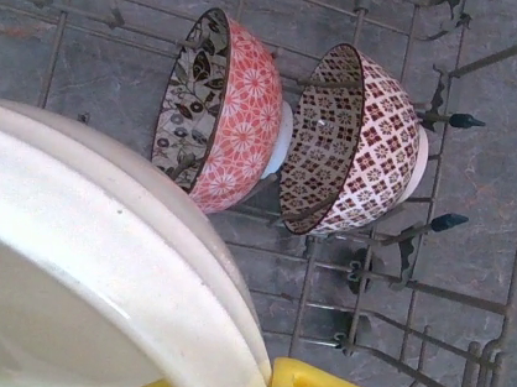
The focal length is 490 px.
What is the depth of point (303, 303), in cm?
37.4
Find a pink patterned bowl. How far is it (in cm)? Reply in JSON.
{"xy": [218, 125], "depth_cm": 21.6}
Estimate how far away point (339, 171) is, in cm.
34.0
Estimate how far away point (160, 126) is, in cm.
31.9
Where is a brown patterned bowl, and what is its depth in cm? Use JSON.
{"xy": [333, 195], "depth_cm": 24.8}
